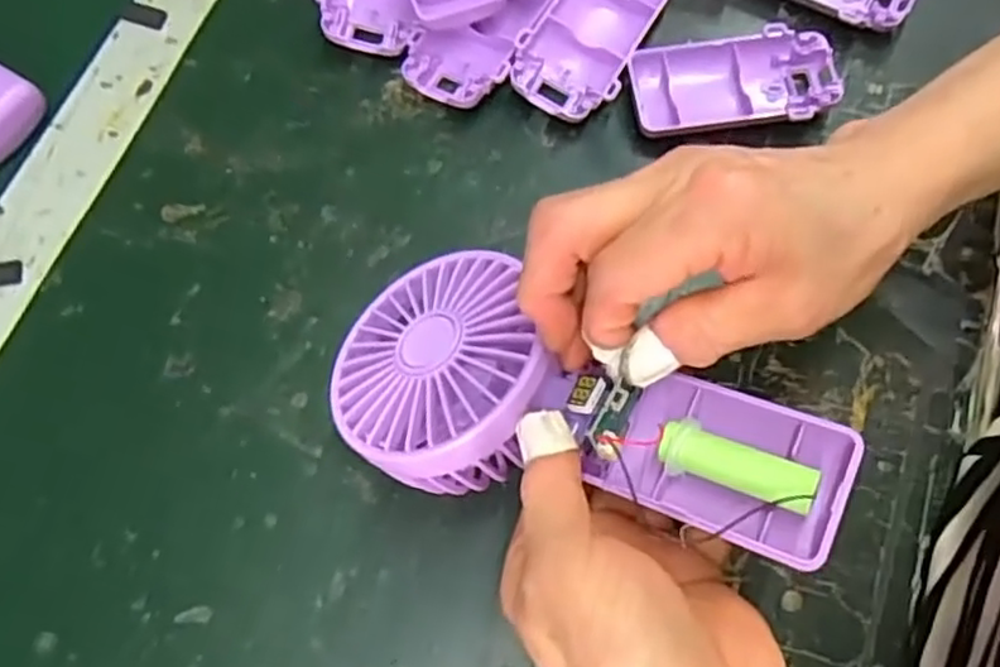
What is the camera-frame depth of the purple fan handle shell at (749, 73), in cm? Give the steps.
Edge pixels: (633, 101), (835, 62)
Real size parallel to the image plane ~ 9.4 cm
Apparent size = sqrt((835 - 633)**2 + (101 - 62)**2) = 206 px
Focal length ~ 810 px
Distance = focal length * real size / apparent size = 810 * 9.4 / 206 = 37.0 cm
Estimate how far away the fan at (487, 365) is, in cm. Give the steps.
Edge pixels: (358, 320), (830, 556)
Real size parallel to the image plane ~ 17.7 cm
Apparent size = sqrt((830 - 358)**2 + (556 - 320)**2) = 528 px
Distance = focal length * real size / apparent size = 810 * 17.7 / 528 = 27.2 cm
